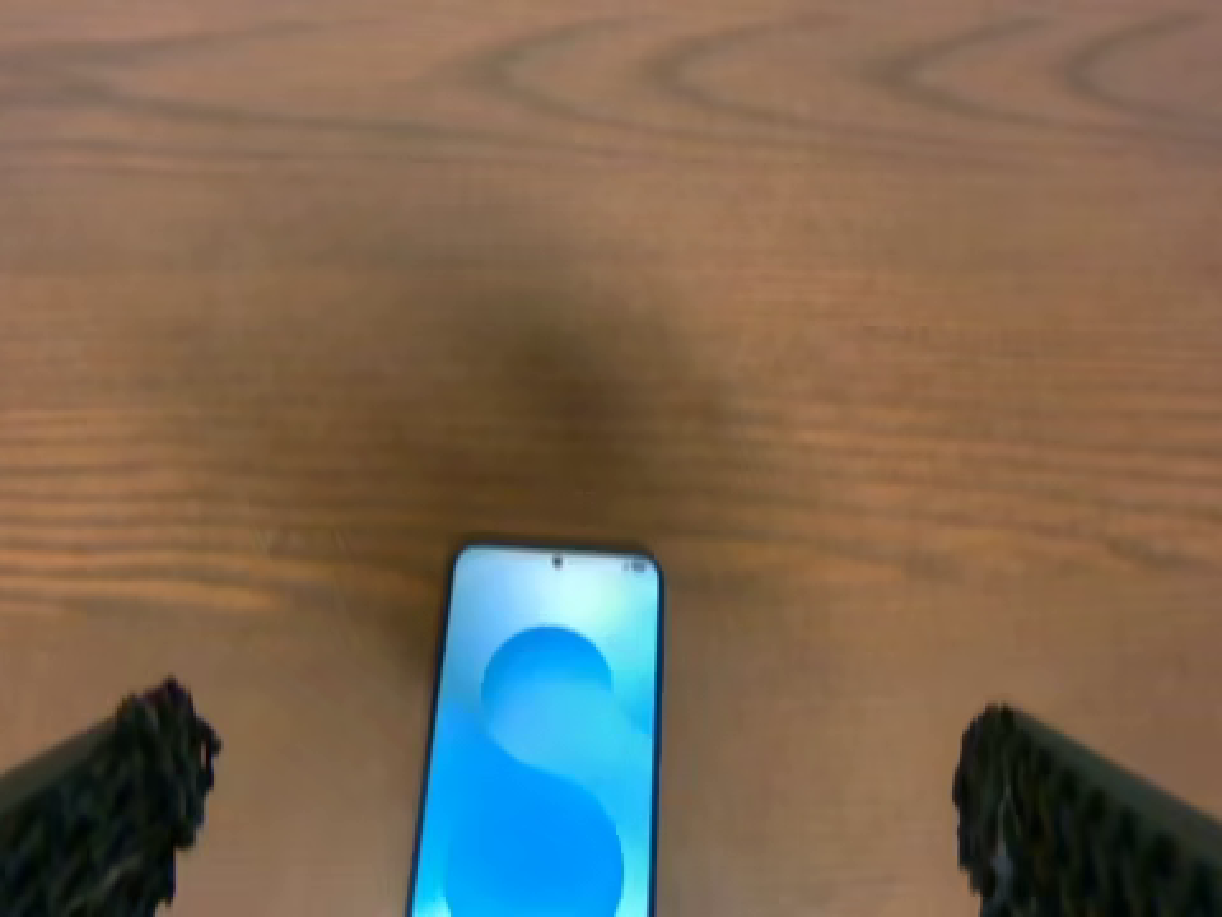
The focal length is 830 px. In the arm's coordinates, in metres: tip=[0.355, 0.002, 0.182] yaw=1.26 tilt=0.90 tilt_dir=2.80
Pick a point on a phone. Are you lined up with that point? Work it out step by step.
Phone: pixel (543, 729)
Going straight down, the gripper lands at: (557, 814)
Offset right in the image: about -0.005 m
Offset up in the image: about 0.025 m
Image right, in the arm's axes = (cos(yaw), sin(yaw)) = (cos(1.26), sin(1.26)) = (0.306, 0.952)
Image up, in the arm's axes = (-sin(yaw), cos(yaw)) = (-0.952, 0.306)
Move = offset right * image right + offset up * image up = -0.005 * (0.306, 0.952) + 0.025 * (-0.952, 0.306) = (-0.025, 0.003) m
Target = tip + move = (0.355, 0.002) + (-0.025, 0.003) = (0.330, 0.005) m
Distance to move = sqrt((-0.025)^2 + 0.003^2) = 0.025 m
Lined up (within 0.02 m)? 0.025 >= 0.02, so no
